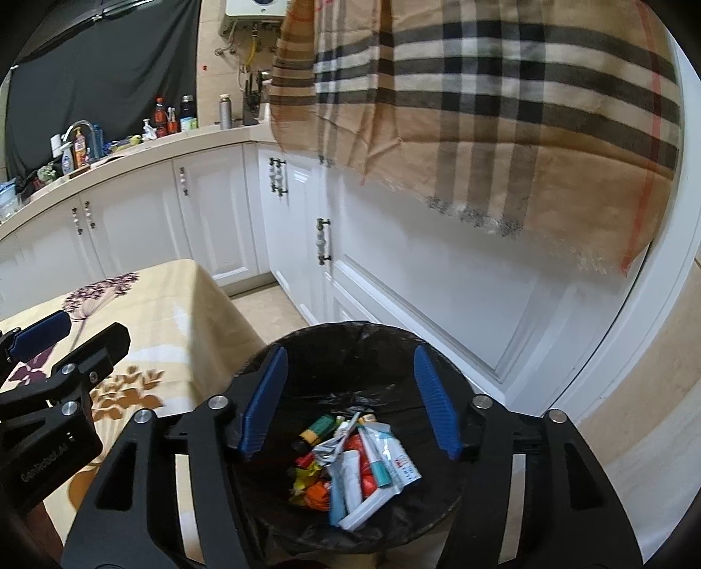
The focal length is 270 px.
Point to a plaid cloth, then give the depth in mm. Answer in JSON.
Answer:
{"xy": [504, 96], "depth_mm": 160}

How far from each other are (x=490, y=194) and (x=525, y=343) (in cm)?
18.2

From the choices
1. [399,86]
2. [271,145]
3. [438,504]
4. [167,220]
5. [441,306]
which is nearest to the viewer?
[438,504]

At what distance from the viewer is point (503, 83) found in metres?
0.15

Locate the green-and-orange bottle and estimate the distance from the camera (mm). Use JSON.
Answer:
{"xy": [316, 428], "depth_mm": 308}

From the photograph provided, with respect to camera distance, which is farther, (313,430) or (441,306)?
(441,306)

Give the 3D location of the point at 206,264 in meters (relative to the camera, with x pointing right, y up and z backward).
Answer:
(-0.648, 0.080, -1.081)

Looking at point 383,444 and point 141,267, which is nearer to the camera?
point 383,444

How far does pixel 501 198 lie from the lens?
20.8 cm

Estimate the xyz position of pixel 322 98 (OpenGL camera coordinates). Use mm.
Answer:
(-49, 305, -371)

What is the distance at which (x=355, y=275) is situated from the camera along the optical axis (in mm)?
573

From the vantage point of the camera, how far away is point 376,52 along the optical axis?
0.23 metres

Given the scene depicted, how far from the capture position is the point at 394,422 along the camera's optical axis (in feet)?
1.00

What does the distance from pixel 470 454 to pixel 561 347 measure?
261mm

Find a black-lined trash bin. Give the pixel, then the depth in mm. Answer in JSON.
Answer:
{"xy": [351, 337], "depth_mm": 346}

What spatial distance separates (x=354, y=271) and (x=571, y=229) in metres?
0.45

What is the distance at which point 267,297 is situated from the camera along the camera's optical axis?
1230mm

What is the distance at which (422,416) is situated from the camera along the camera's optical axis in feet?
0.93

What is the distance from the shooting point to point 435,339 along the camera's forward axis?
0.41m

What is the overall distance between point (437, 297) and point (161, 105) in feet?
5.51
